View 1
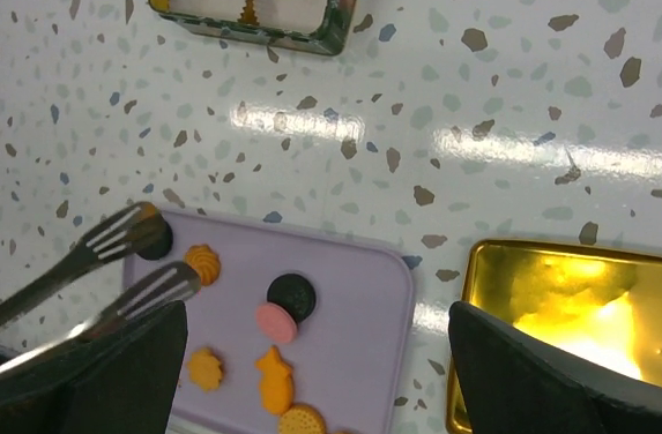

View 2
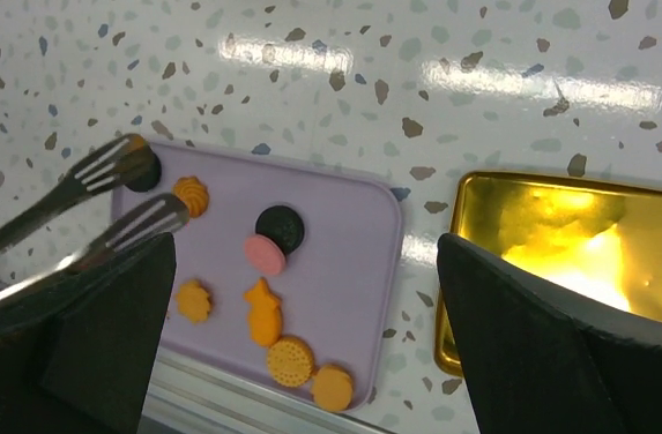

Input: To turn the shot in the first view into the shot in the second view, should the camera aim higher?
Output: no
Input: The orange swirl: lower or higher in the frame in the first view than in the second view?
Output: lower
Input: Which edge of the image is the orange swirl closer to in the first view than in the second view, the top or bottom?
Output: bottom
